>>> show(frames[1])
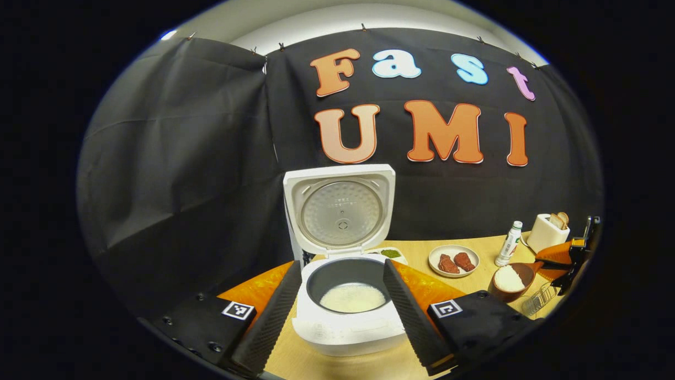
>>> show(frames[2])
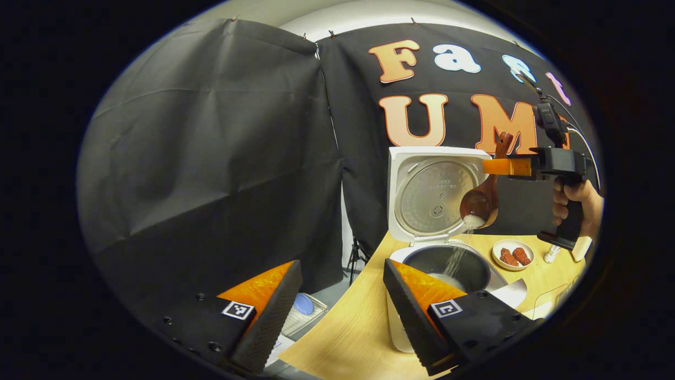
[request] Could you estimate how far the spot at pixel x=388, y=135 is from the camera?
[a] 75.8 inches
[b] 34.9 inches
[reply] b
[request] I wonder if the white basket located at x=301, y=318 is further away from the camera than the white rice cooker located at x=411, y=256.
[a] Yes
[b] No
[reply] a
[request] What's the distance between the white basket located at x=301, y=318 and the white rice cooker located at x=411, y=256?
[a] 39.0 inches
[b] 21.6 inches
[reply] a
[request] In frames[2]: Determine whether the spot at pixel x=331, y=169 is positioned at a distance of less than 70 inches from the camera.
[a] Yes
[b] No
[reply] a
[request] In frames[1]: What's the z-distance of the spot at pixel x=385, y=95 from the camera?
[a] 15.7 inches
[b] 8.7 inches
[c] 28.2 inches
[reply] c
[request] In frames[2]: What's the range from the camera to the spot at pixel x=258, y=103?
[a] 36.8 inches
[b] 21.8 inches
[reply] b
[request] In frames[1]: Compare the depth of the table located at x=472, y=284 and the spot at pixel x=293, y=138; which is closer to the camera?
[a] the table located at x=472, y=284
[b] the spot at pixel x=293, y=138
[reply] a
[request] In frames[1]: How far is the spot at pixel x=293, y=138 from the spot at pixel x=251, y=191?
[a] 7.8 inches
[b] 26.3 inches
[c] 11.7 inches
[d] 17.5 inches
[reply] d
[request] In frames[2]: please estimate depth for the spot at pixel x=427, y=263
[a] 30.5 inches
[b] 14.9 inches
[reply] b
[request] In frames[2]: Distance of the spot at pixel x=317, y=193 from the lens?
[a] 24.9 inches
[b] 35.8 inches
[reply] b
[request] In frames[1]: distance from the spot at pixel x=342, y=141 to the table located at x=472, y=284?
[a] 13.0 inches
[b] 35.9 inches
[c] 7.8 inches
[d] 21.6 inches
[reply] b
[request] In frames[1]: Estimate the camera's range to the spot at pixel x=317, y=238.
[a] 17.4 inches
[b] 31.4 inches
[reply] a
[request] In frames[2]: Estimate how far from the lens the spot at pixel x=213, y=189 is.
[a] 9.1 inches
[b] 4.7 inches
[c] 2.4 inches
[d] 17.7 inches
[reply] d
